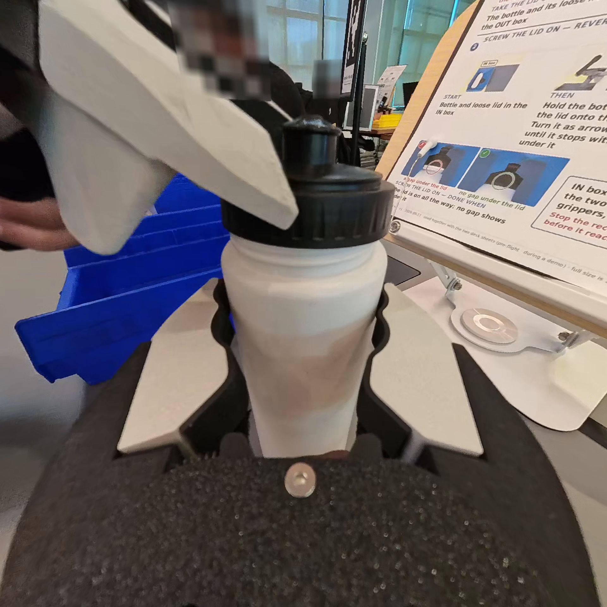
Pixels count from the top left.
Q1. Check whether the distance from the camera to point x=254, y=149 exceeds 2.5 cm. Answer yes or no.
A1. yes

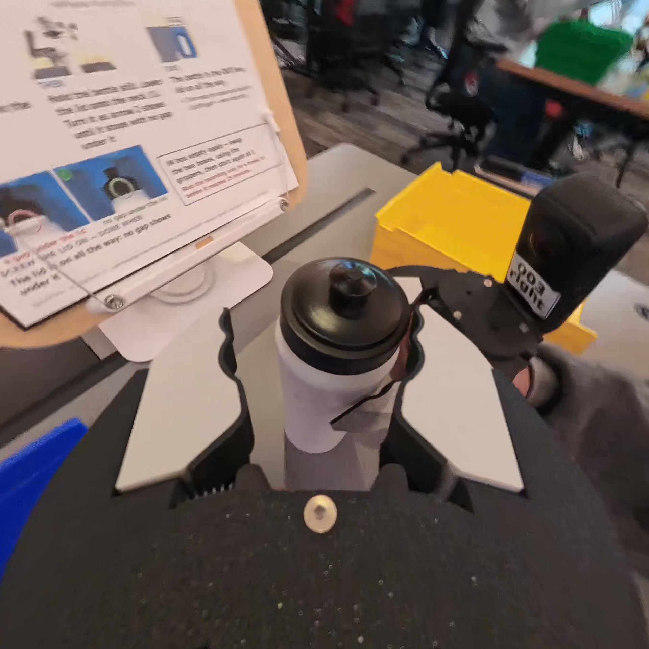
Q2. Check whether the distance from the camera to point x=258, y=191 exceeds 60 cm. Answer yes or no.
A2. no

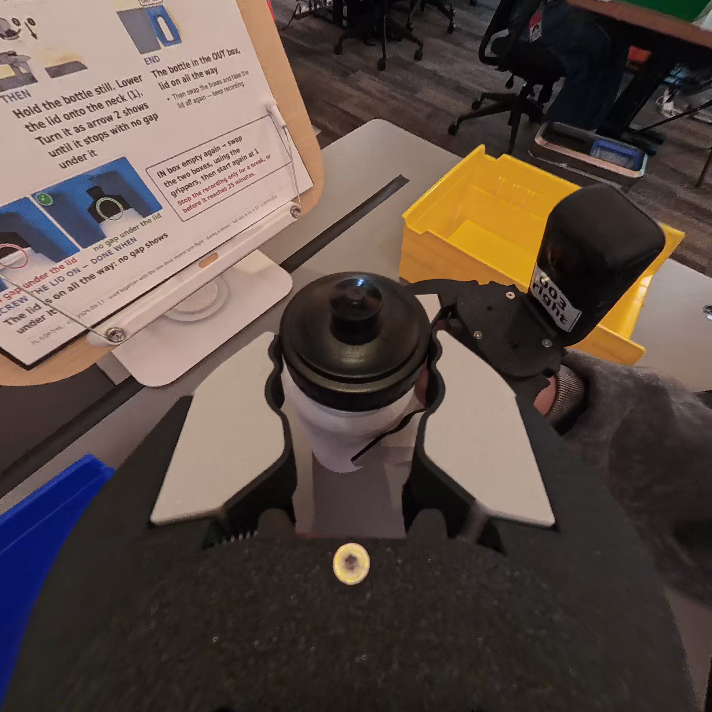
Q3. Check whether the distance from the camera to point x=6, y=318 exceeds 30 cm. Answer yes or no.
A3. no

